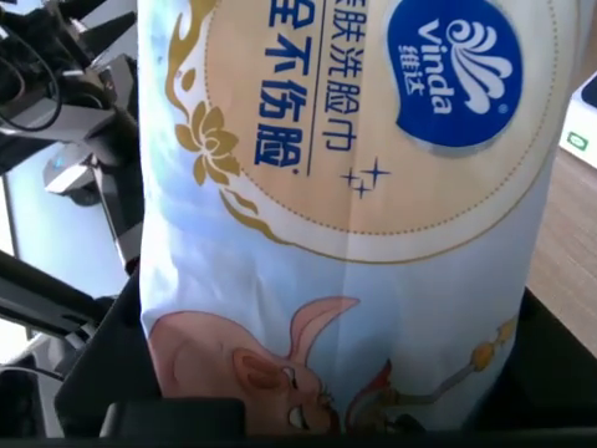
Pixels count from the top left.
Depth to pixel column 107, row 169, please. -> 25.0 inches
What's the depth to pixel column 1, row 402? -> 17.9 inches
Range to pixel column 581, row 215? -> 14.6 inches
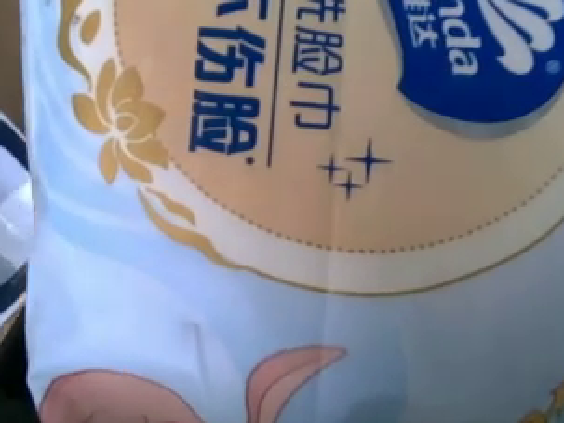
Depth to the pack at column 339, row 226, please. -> 2.5 inches
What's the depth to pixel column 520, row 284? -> 2.7 inches
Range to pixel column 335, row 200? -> 2.5 inches
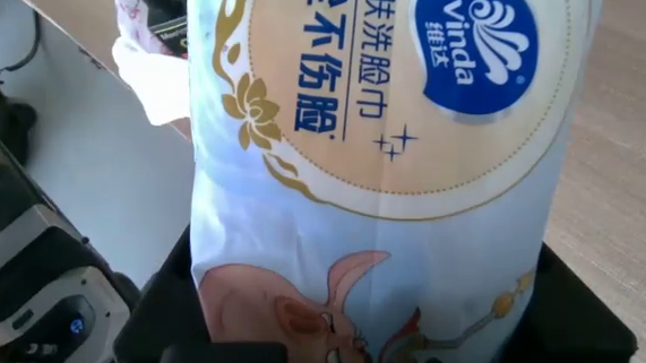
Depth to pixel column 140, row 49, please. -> 16.1 inches
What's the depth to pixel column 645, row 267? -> 12.2 inches
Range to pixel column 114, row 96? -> 61.7 inches
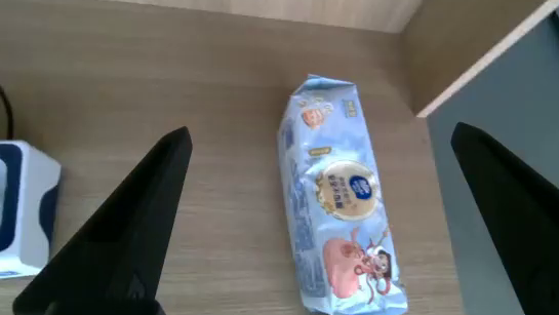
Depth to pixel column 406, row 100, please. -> 18.5 inches
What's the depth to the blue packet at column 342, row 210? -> 11.8 inches
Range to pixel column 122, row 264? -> 2.8 inches
